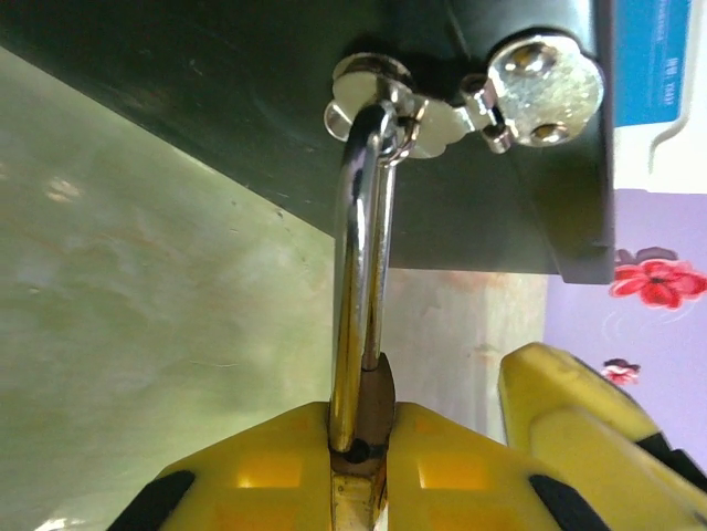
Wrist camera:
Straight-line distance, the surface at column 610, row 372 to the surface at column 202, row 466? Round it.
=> ~67 cm
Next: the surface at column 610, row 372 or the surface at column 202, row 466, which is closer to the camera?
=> The surface at column 202, row 466
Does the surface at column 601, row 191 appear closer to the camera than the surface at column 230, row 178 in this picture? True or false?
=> True
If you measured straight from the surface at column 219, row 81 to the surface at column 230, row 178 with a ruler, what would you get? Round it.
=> ~5 cm
